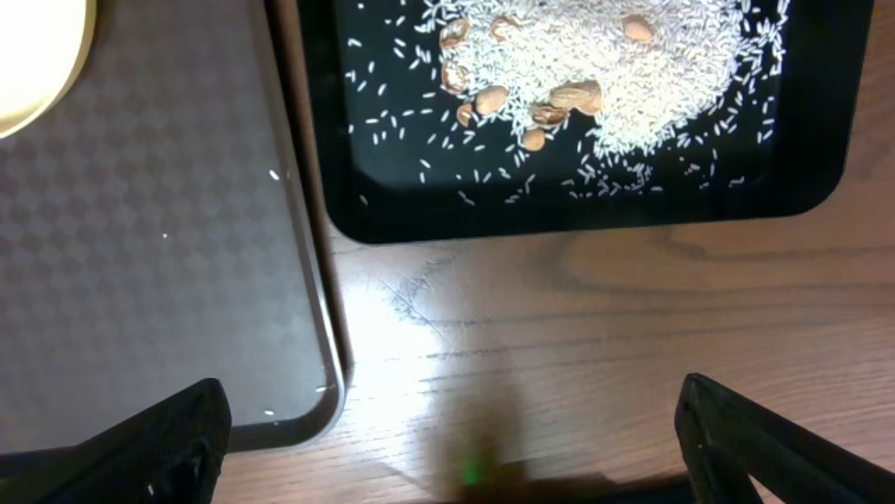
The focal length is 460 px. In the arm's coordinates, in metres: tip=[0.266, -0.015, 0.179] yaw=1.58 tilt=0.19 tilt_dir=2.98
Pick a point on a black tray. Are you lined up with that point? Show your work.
Black tray: at (409, 210)
Where the gripper would land: (435, 245)
Offset right in the picture: about -0.016 m
Offset up in the picture: about 0.014 m
Picture right, in the arm's axes = (cos(yaw), sin(yaw)) = (cos(1.58), sin(1.58)) = (-0.009, 1.000)
Picture up, in the arm's axes = (-sin(yaw), cos(yaw)) = (-1.000, -0.009)
Move = offset right * picture right + offset up * picture up = -0.016 * (-0.009, 1.000) + 0.014 * (-1.000, -0.009) = (-0.014, -0.016) m
Goal = tip + move = (0.266, -0.015) + (-0.014, -0.016) = (0.252, -0.031) m
Length of the move = sqrt((-0.014)^2 + (-0.016)^2) = 0.021 m
Lined up (within 0.02 m)? 0.021 >= 0.02, so no
